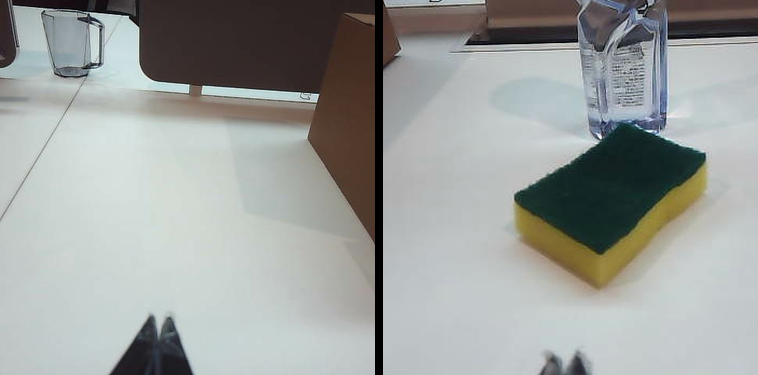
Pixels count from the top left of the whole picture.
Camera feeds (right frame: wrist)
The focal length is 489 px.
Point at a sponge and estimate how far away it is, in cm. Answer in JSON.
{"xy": [610, 198], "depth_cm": 28.2}
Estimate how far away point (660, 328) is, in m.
0.241
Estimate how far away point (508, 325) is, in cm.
24.8
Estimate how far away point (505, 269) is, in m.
0.278
